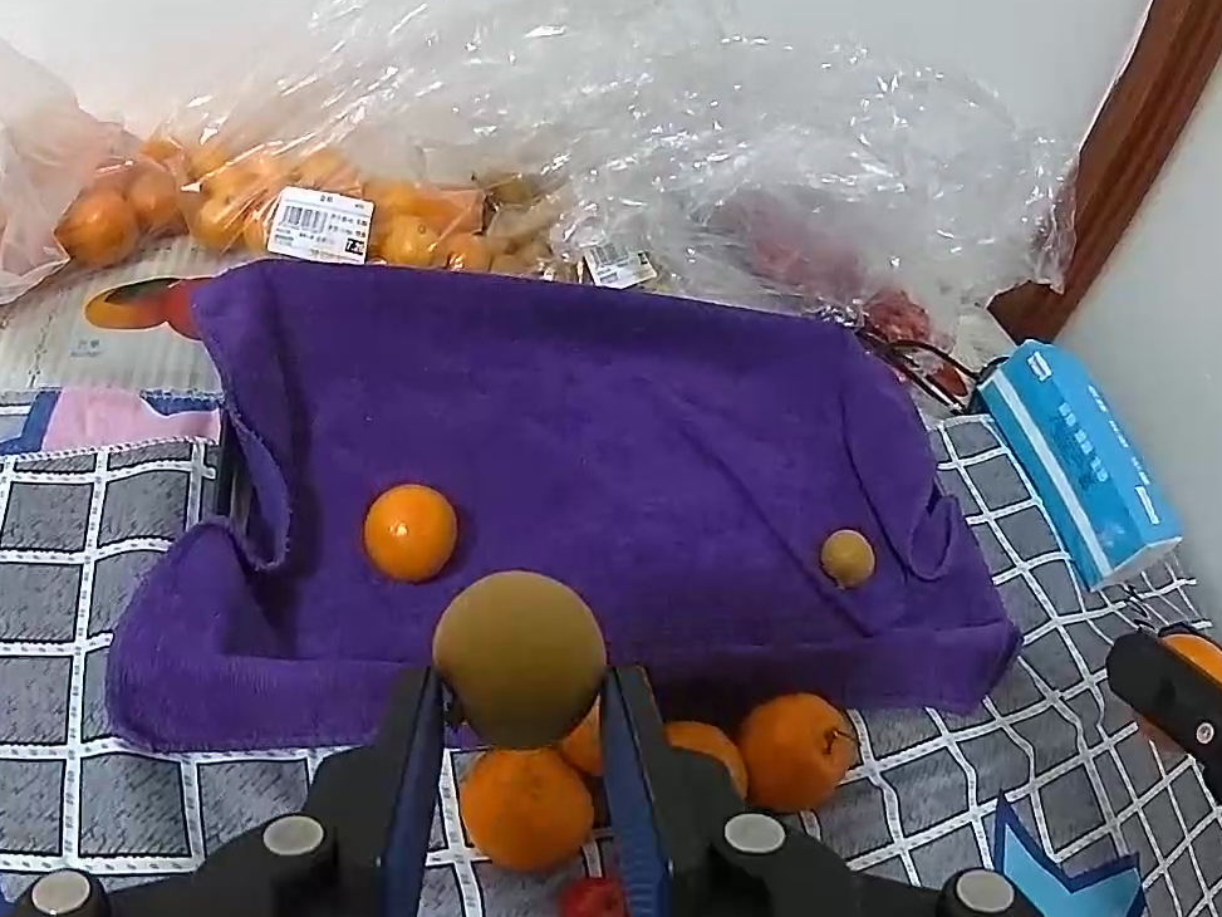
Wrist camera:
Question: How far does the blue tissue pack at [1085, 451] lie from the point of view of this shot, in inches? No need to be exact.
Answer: 15

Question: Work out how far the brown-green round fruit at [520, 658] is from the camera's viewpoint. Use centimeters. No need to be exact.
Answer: 11

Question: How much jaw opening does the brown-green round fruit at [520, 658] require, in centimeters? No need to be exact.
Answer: 3

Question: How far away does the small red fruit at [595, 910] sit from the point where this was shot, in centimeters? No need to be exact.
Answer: 21

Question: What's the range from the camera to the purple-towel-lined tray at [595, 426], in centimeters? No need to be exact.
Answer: 36

